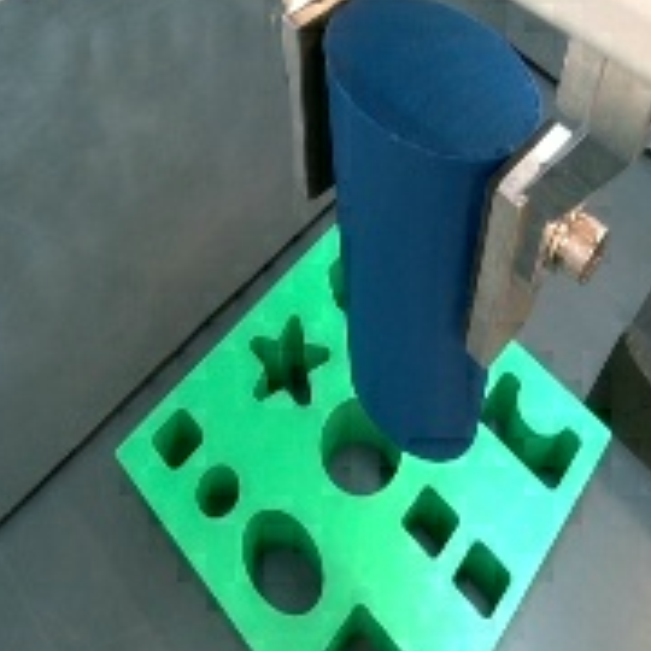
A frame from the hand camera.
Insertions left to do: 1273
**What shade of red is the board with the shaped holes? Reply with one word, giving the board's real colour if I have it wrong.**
Green

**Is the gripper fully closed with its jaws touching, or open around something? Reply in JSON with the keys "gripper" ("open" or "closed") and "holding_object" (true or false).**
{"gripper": "open", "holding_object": true}

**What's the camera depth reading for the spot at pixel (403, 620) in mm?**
313 millimetres

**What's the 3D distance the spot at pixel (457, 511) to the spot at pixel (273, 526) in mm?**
116 millimetres

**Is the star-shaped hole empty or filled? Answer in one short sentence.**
The star-shaped hole is empty.

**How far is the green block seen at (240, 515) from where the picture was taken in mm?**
344 millimetres

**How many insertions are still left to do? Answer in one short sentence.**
There are 1273 insertions left to do.

